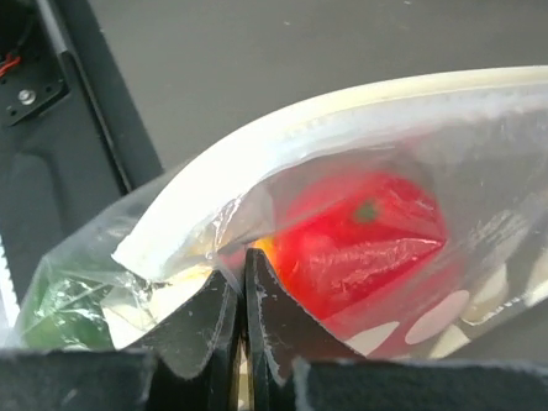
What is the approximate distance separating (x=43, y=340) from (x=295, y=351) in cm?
33.5

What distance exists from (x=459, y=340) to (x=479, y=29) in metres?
0.213

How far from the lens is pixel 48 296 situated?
0.366 metres

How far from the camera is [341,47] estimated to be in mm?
367

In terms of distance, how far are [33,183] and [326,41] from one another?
273mm

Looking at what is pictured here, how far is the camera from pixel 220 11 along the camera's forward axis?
407 mm

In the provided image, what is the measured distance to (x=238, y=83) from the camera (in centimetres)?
38.4

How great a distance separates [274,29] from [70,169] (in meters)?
0.207

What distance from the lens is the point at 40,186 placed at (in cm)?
40.7

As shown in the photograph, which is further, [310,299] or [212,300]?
[310,299]

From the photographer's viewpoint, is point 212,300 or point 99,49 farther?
point 99,49

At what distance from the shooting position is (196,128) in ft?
1.260

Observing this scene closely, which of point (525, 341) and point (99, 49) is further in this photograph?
point (99, 49)

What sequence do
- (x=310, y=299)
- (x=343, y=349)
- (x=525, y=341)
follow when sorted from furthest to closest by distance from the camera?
(x=525, y=341)
(x=310, y=299)
(x=343, y=349)

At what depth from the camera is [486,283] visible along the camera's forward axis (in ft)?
0.938

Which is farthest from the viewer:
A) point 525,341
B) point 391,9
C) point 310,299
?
point 391,9

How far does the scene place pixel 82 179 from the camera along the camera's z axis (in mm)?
397

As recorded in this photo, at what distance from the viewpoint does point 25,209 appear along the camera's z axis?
15.93 inches

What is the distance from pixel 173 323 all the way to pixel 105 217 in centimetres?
31.3

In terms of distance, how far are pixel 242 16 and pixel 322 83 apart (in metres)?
0.098

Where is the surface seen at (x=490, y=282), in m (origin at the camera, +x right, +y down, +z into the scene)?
(0.126, 0.044, 0.286)

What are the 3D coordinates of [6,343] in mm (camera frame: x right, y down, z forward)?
(-211, 109, 373)

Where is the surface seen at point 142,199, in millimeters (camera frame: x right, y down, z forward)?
(-104, -5, 378)
